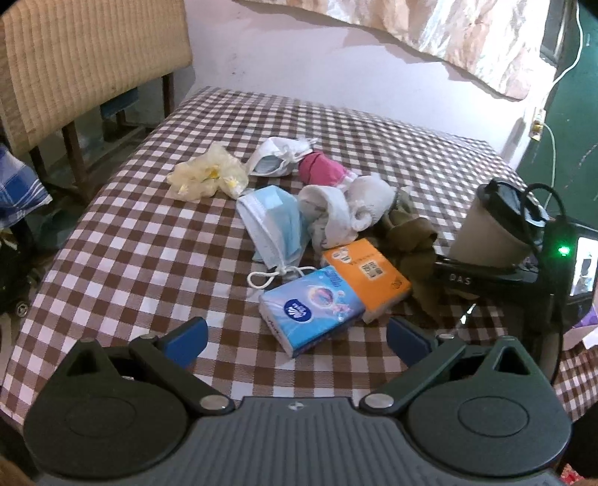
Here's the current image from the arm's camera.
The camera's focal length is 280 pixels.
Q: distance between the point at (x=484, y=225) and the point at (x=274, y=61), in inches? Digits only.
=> 43.2
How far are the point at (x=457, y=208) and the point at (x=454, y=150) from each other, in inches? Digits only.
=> 11.3
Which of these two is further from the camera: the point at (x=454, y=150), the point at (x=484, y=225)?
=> point at (x=454, y=150)
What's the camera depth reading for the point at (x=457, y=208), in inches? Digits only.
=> 16.0
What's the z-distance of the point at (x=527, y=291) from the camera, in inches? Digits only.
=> 7.3
